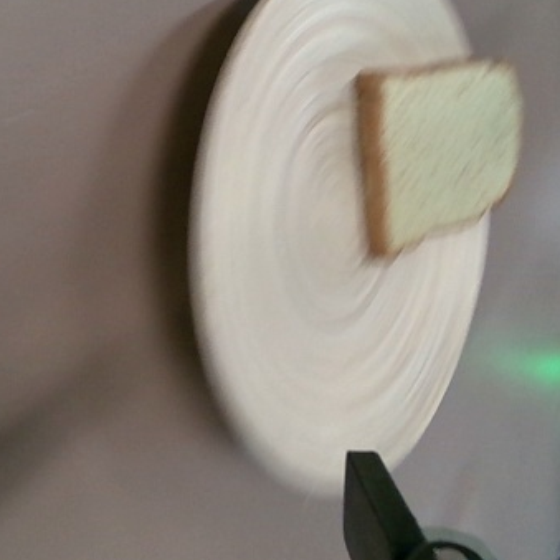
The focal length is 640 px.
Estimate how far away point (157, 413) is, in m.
0.292
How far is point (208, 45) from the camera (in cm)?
30.7
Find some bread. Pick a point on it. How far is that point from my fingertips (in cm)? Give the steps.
Where the fingertips would meet: pixel (158, 464), depth ≈ 16.4 cm
Bread: pixel (436, 124), depth ≈ 40.1 cm
Forward = object depth - fingertip depth = 40.1 - 16.4 = 23.7 cm
Right of the fingertips ≈ 16.0 cm
Down from the fingertips ≈ -12.3 cm
Distance = √(forward² + right² + down²) = √(23.7² + 16.0² + (-12.3)²) = 31.1 cm
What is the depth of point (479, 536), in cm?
59.8
